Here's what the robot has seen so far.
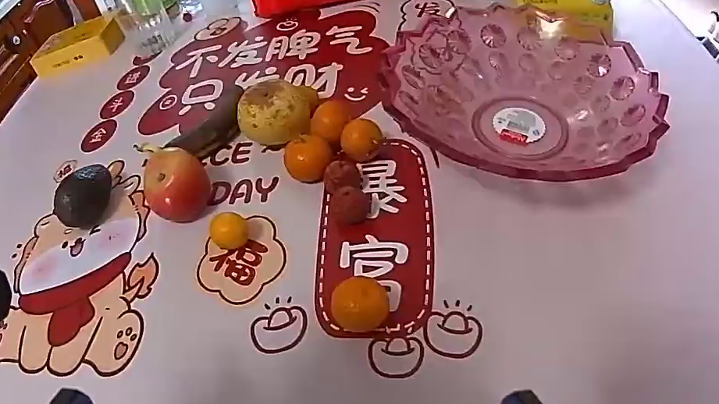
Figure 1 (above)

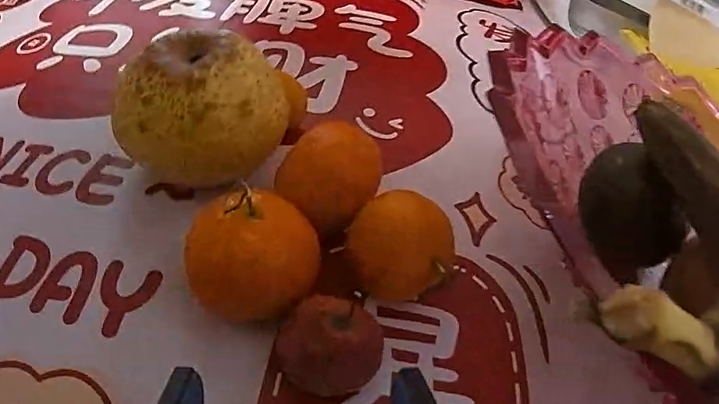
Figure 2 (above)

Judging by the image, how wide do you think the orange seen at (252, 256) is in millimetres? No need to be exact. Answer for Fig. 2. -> It measures about 44 millimetres.
